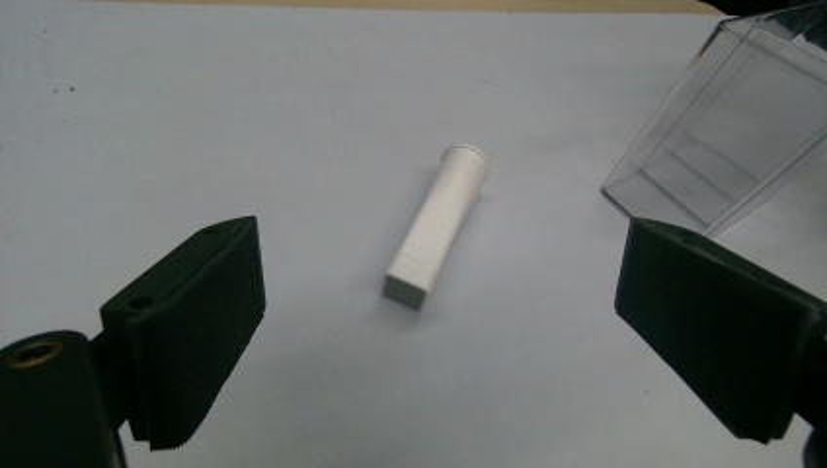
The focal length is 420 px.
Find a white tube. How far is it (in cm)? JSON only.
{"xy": [437, 227], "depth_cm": 18.7}
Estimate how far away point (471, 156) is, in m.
0.216
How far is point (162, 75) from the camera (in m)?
0.254
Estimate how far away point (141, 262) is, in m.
0.175
